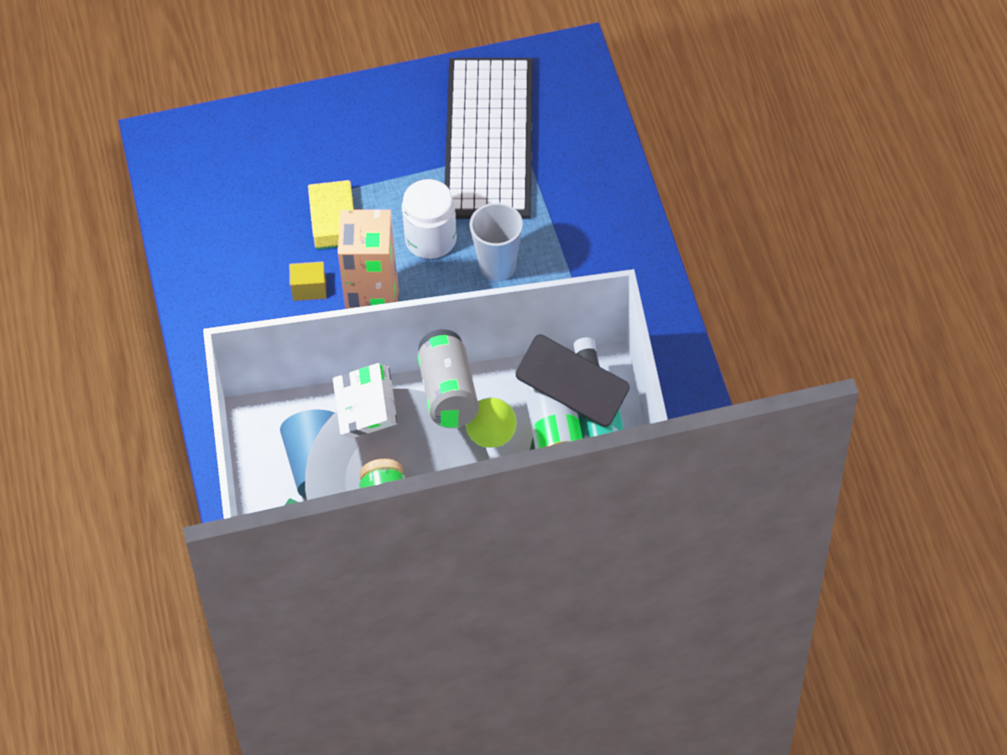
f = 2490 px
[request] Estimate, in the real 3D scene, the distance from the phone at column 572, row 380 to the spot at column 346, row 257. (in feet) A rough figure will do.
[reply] roughly 1 foot
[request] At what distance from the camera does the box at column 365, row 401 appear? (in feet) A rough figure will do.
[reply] About 11 feet.
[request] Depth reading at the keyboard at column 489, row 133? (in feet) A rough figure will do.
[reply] Roughly 12 feet.
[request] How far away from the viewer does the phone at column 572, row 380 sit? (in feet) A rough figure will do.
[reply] It's roughly 11 feet from the lens.
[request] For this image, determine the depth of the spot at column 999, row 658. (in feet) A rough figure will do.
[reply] Maybe 14 feet.
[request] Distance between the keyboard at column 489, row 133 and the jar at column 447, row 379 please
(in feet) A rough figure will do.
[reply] Around 2 feet.
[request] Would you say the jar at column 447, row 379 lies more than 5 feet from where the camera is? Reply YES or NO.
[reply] YES
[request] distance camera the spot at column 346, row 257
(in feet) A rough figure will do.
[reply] The camera is 11 feet from the spot at column 346, row 257.
